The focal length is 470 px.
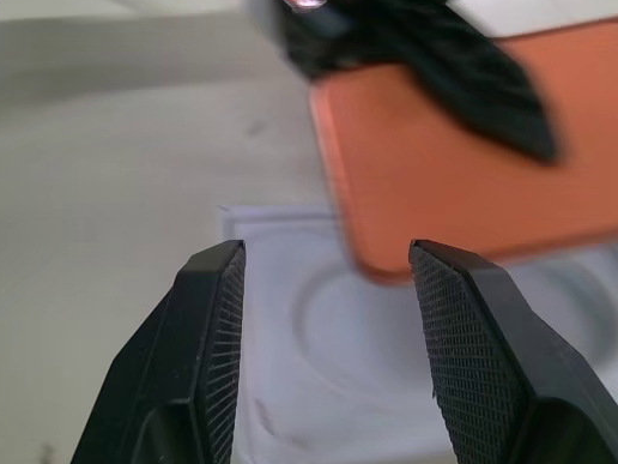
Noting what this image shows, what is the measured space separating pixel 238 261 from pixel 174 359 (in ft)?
0.10

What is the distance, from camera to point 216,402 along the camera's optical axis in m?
0.07

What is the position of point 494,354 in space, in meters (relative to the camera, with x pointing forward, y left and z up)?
(0.066, -0.025, -0.017)

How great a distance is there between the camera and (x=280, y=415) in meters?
0.15

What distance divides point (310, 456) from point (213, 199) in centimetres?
10.7

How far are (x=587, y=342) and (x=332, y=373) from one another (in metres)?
0.10

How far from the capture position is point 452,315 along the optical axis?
0.262 feet

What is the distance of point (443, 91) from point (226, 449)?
11.8 centimetres

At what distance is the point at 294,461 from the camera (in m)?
0.14

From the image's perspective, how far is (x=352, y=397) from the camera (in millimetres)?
160

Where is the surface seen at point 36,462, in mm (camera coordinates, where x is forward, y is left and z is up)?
(135, 80, -68)

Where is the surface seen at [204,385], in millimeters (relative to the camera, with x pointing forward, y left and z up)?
(61, 14, -20)

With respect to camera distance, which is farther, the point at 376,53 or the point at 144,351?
the point at 376,53

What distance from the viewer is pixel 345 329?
17.4cm

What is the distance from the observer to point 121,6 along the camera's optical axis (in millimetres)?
278

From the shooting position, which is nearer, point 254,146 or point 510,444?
point 510,444

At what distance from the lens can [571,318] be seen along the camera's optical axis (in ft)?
0.64

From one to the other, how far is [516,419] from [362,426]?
0.10m

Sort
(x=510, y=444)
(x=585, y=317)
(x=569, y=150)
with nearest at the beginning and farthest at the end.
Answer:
(x=510, y=444)
(x=569, y=150)
(x=585, y=317)

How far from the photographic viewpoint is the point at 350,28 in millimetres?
154

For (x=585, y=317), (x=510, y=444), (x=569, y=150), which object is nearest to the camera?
(x=510, y=444)

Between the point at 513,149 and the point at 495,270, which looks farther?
the point at 513,149
